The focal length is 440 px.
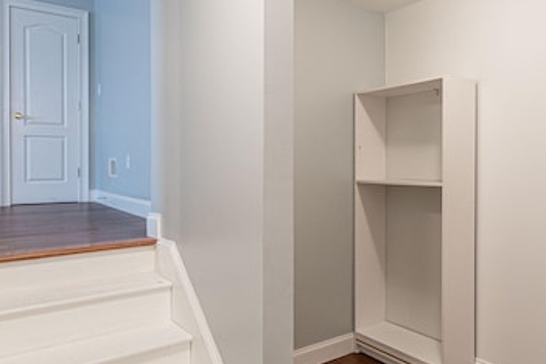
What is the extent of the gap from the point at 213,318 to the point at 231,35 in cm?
112

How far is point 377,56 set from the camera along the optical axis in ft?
10.4

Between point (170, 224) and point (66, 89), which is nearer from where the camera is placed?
point (170, 224)

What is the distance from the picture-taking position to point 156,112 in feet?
7.44

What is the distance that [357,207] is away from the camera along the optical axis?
3090 mm

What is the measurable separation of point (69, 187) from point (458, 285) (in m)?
4.20

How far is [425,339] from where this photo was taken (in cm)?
288

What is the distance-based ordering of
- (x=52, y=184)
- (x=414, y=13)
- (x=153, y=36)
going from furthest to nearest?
1. (x=52, y=184)
2. (x=414, y=13)
3. (x=153, y=36)

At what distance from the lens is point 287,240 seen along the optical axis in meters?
1.57

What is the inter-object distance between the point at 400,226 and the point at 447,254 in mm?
683

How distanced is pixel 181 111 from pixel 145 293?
844 mm

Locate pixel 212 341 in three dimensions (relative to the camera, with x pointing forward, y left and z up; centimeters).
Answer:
(184, 23, -64)

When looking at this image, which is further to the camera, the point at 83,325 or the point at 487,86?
the point at 487,86

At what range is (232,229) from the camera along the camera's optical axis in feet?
5.56

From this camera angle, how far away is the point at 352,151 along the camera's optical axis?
3.09m

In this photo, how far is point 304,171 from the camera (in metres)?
2.89

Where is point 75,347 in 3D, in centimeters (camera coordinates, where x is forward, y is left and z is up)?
(185, 75, -64)

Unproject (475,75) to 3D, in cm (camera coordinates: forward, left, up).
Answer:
(255, -125, 66)

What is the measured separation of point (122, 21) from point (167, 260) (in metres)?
2.83

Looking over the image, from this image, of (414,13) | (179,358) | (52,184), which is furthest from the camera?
(52,184)

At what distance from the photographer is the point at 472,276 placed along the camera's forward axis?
2570 millimetres

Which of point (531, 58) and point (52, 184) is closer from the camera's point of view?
point (531, 58)

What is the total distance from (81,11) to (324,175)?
12.1 ft
